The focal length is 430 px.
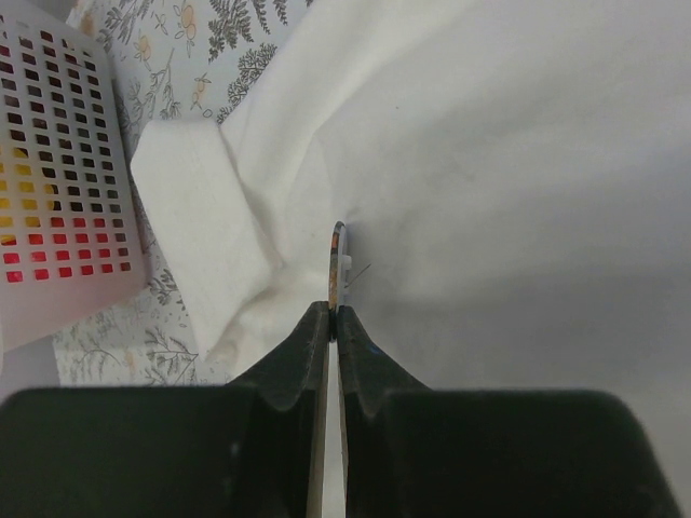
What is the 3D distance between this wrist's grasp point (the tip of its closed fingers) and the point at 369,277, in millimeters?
34

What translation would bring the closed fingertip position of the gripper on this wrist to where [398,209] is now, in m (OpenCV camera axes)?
(0.025, -0.038, 0.014)

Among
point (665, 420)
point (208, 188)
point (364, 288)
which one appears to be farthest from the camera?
point (208, 188)

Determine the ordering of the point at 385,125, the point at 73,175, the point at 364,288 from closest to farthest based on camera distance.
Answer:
the point at 385,125 < the point at 364,288 < the point at 73,175

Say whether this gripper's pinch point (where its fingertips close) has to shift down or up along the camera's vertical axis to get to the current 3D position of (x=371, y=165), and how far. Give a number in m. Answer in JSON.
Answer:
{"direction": "up", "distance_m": 0.056}

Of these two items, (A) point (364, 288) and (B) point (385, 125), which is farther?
(A) point (364, 288)

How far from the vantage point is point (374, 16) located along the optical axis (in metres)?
0.152

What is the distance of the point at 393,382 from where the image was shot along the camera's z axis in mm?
81

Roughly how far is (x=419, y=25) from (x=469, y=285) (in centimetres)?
9.2

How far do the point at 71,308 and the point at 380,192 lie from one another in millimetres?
214

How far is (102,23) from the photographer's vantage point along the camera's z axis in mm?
328

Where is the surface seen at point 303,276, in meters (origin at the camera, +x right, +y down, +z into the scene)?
(-0.015, 0.006, 0.198)

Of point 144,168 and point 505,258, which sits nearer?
point 505,258

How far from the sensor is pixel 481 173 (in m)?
0.143

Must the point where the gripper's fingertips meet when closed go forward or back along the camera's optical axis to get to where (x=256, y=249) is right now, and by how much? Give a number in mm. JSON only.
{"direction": "forward", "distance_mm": 38}

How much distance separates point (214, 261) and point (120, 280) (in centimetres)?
12.9

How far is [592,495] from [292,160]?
176 millimetres

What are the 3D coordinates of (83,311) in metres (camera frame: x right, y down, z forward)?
(-0.165, 0.032, 0.274)

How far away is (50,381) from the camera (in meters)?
0.562

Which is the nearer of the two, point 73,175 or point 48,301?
point 48,301

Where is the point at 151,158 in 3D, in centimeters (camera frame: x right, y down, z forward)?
(-9.3, -5.2, 21.1)

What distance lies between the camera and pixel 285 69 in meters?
0.177

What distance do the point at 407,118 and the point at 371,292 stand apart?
7.1 cm

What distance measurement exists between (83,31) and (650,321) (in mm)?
435

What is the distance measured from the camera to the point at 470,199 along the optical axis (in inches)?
5.77

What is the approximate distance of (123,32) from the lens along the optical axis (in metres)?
0.306

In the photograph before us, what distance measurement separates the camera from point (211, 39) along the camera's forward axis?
0.238 metres
